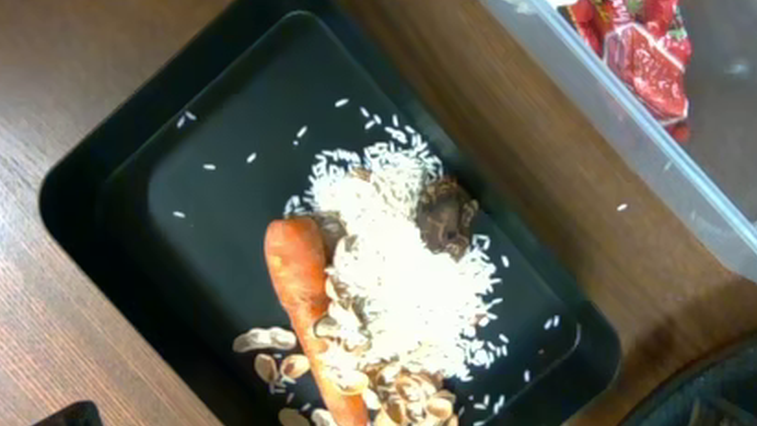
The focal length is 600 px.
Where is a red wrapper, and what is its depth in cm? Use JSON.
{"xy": [627, 17], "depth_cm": 31.6}
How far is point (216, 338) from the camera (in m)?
0.343
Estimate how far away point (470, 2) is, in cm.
32.7
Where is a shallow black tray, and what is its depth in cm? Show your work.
Position in the image: (161, 220)
Edge pixels: (197, 392), (461, 157)
Span in the image = √((461 - 197)² + (392 - 157)²) = 353 px
True span ≈ 19.3 cm
Depth = focal length · true span / span in the image = 600 · 19.3 / 353 = 32.8 cm
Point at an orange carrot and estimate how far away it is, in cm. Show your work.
Position in the image: (295, 253)
Edge pixels: (286, 219), (339, 425)
Span in the image = √((339 - 286)² + (425 - 219)²) = 213 px
True span ≈ 11.8 cm
Depth = focal length · true span / span in the image = 600 · 11.8 / 213 = 33.2 cm
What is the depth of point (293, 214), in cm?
33.6
